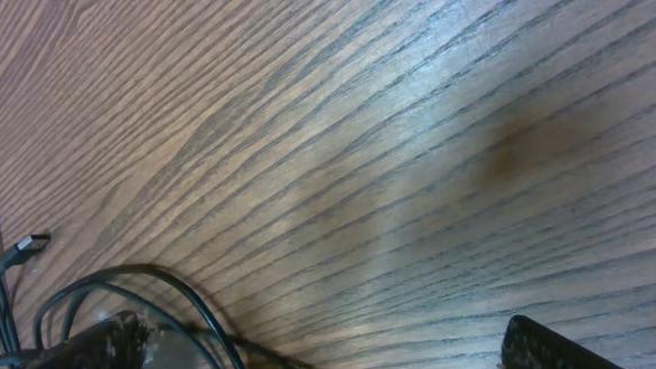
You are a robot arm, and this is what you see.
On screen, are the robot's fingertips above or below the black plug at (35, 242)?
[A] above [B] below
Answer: [B]
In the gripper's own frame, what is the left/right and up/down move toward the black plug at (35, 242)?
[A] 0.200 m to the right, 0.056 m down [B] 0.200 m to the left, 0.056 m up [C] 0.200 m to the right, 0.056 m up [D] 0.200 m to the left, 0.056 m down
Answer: [D]
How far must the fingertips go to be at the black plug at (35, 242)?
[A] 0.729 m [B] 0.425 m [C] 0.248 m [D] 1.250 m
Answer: [C]
